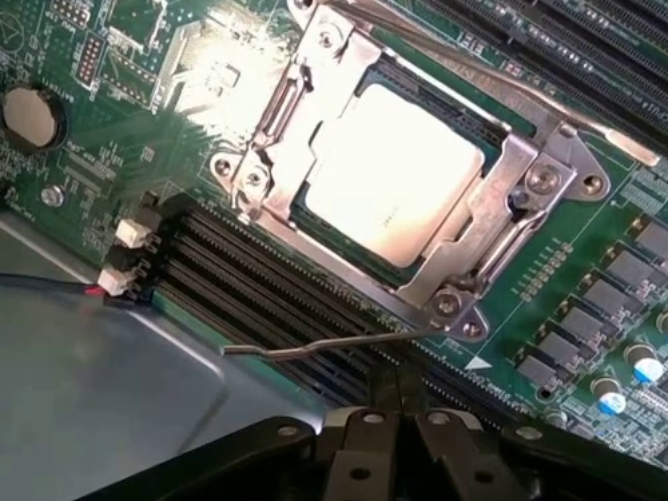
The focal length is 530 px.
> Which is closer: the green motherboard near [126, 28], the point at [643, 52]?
the point at [643, 52]
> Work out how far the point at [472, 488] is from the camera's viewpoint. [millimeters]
80 mm
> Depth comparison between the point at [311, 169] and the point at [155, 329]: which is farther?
the point at [155, 329]
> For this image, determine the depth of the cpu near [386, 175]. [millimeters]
148 mm
